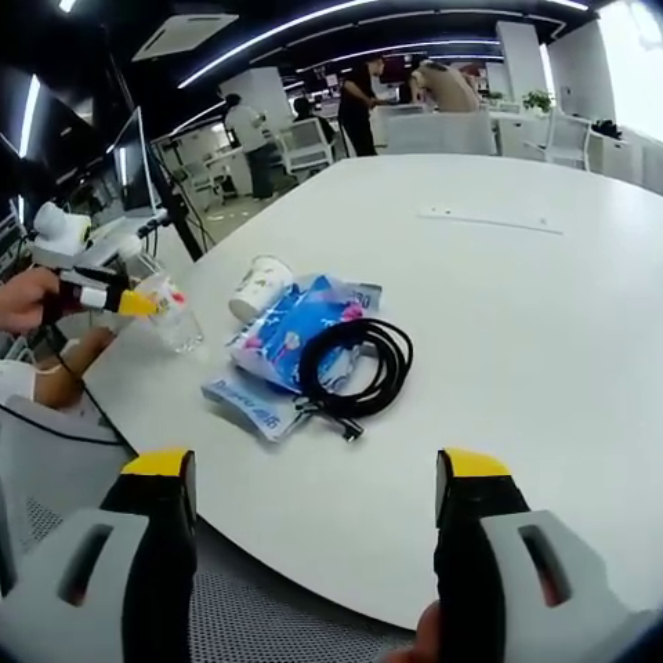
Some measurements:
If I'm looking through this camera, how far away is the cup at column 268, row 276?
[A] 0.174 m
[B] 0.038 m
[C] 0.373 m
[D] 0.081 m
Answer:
C
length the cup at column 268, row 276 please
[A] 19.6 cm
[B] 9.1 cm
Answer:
B
